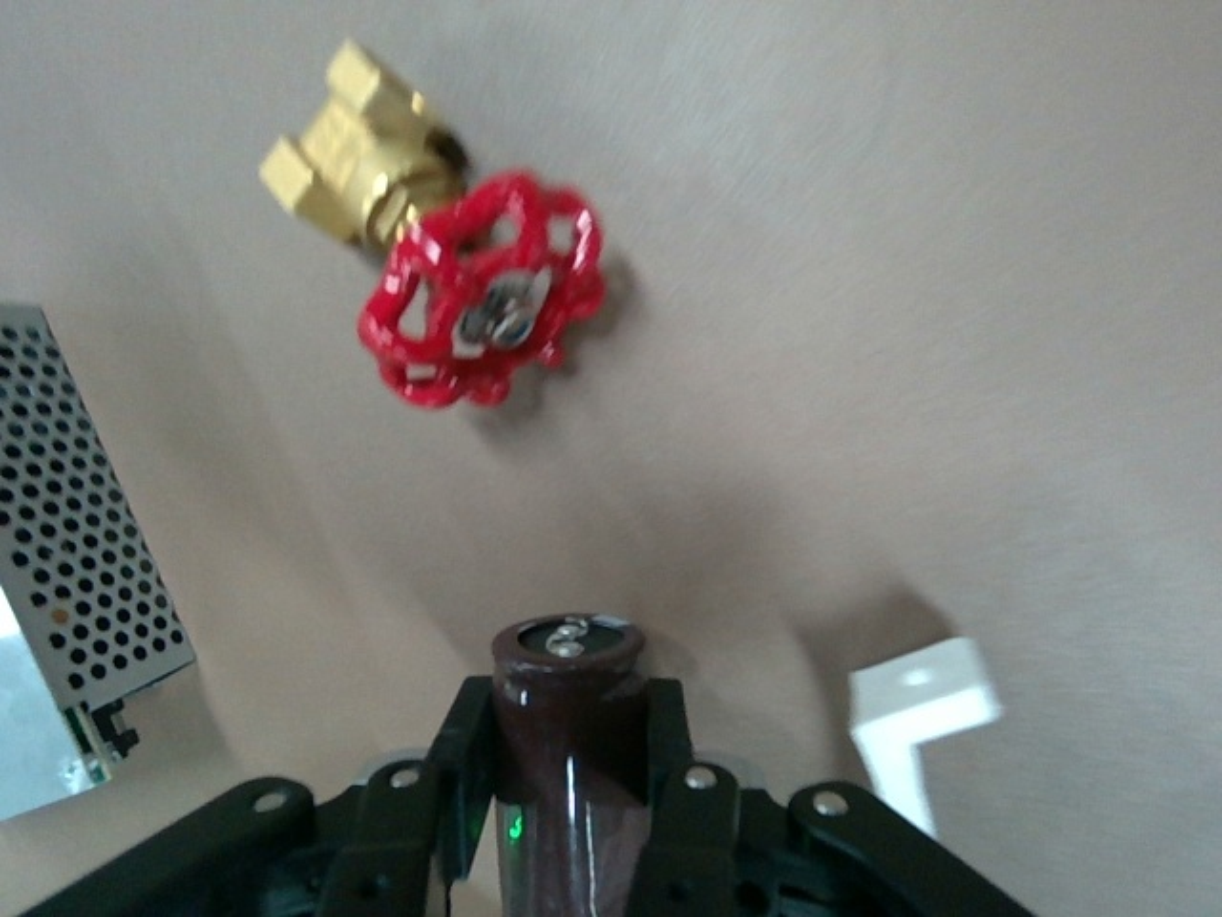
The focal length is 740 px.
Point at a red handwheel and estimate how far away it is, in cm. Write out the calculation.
Position in the image: (499, 300)
Opposite edges: (378, 363), (596, 223)
Size in the image = √((596 − 378)² + (363 − 223)²) = 259 px
Real size ≈ 4.7 cm
Distance = focal length × real size ÷ size in the image = 740 × 4.7 ÷ 259 = 13.4 cm
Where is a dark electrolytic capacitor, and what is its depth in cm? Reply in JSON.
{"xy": [569, 686], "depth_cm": 13.3}
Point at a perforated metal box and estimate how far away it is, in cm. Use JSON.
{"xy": [100, 629], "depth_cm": 18.4}
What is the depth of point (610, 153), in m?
0.16
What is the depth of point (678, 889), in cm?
8.6
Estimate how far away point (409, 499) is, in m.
0.18
